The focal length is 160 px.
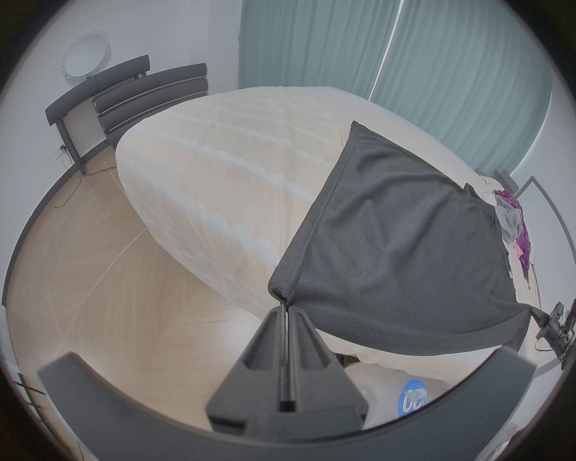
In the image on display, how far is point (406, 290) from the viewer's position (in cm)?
11.5

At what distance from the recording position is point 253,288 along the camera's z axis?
175mm

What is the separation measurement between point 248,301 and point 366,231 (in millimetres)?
202

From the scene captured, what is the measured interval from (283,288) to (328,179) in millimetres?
141

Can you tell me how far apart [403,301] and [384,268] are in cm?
3.5

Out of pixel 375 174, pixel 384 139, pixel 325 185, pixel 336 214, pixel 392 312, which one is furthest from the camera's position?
pixel 384 139

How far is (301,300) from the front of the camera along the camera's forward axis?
0.107m

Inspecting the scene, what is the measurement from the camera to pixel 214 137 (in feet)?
0.678

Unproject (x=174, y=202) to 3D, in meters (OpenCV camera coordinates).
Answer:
(-0.138, -0.034, 0.162)

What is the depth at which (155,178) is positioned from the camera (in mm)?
170

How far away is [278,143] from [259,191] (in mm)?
107

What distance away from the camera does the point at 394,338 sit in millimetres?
98

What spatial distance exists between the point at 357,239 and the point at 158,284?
2.143ft

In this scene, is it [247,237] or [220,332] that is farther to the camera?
[220,332]

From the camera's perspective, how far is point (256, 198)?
15.5cm

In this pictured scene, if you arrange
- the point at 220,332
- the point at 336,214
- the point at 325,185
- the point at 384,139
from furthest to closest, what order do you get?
1. the point at 220,332
2. the point at 384,139
3. the point at 325,185
4. the point at 336,214

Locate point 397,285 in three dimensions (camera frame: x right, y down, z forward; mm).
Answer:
(97, 49, 117)

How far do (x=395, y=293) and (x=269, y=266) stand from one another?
11.4 cm

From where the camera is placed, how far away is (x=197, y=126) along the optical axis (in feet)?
0.740

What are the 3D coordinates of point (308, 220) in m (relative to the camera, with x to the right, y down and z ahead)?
(0.019, -0.010, 0.144)

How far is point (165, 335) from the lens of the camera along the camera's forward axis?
371 millimetres

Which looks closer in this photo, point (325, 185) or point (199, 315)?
point (325, 185)

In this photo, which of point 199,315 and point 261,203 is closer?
point 261,203
